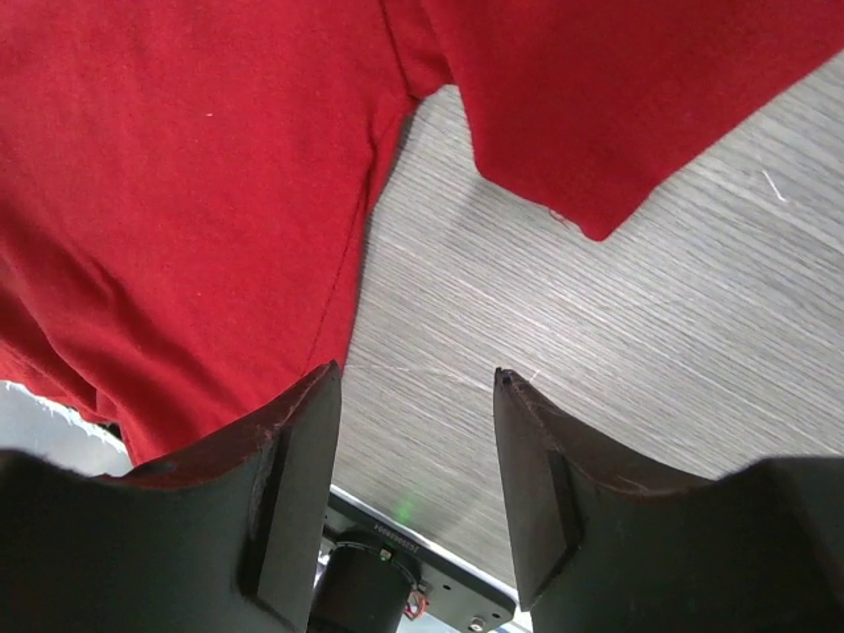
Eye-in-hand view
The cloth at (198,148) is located 14.3 centimeters from the end effector's fingertips.
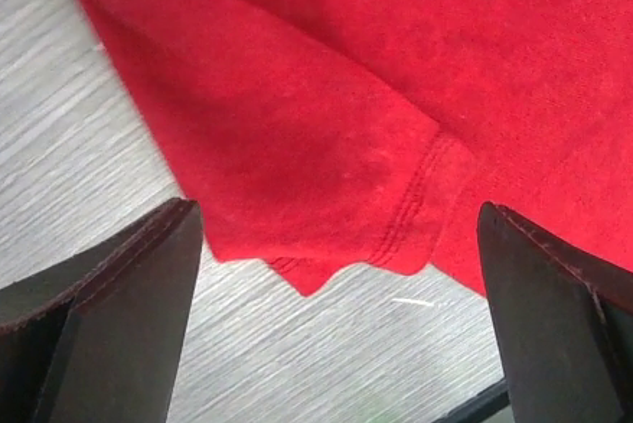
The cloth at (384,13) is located 8.3 centimeters from the end effector's fingertips.
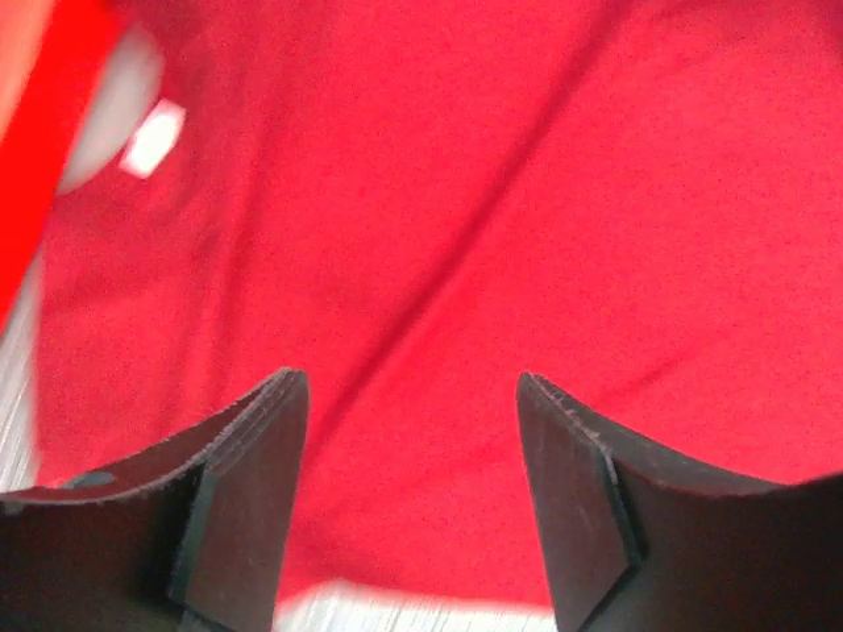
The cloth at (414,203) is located 19.6 centimeters from the end effector's fingertips.
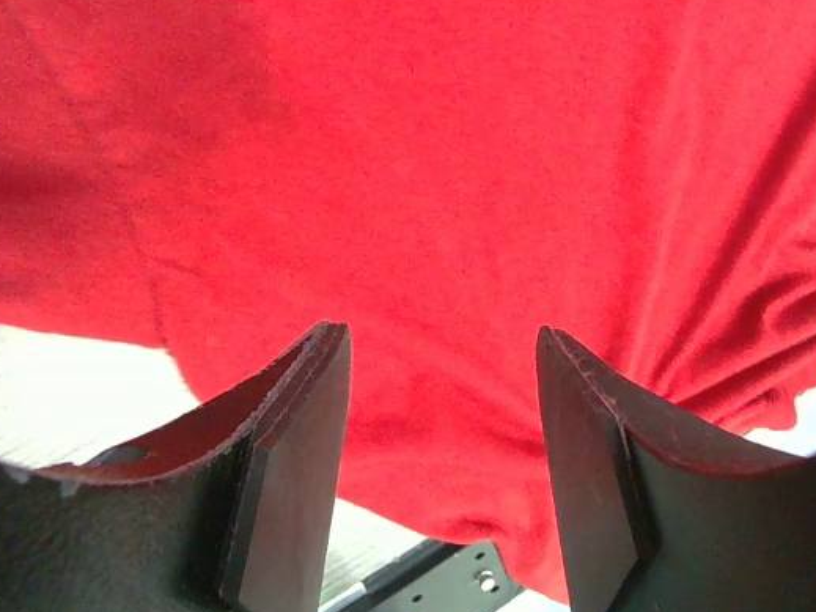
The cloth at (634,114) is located 15.2 centimeters from the end effector's fingertips.
